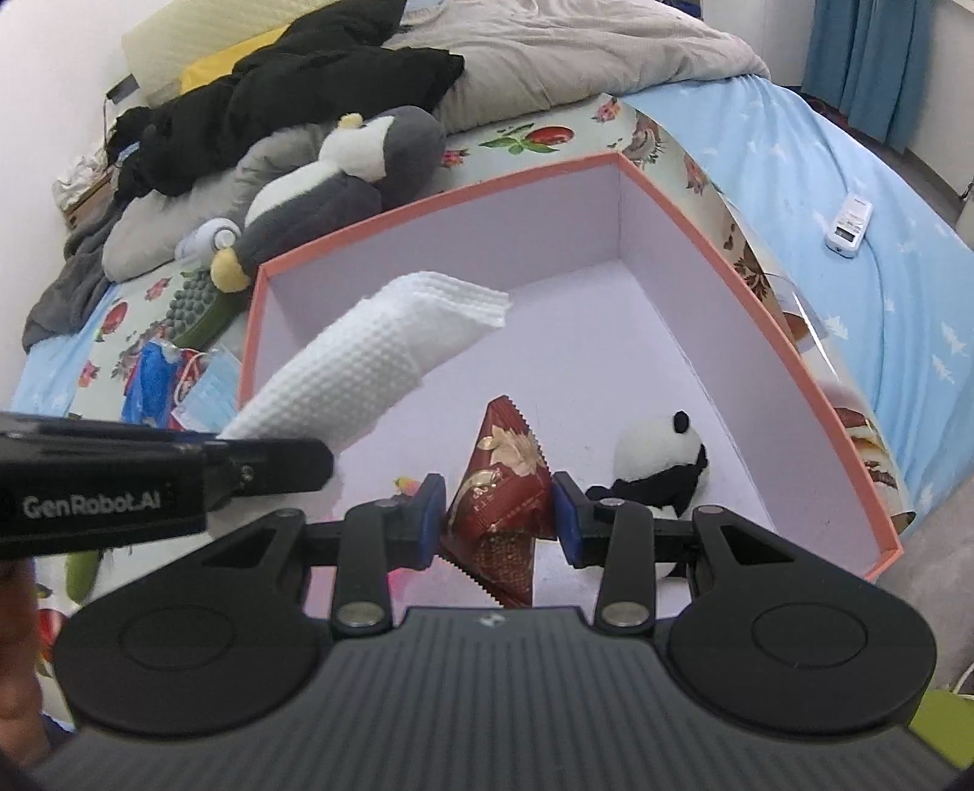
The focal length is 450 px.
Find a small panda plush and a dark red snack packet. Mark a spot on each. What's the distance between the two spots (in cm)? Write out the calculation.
Small panda plush: pixel (661, 457), depth ~ 23.8 cm
Dark red snack packet: pixel (503, 487), depth ~ 13.4 cm
Offset across the image ~ 9.1 cm
Depth offset = 23.8 - 13.4 = 10.4 cm
Distance = sqrt(offset across the image**2 + depth offset**2) = sqrt(9.1**2 + 10.4**2) = 13.8 cm
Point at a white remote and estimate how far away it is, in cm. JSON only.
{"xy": [850, 223], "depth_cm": 37.2}
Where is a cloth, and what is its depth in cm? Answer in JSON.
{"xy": [372, 365], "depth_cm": 16.3}
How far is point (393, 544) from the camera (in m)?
0.098
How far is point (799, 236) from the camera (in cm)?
38.5
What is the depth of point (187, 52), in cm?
114.9
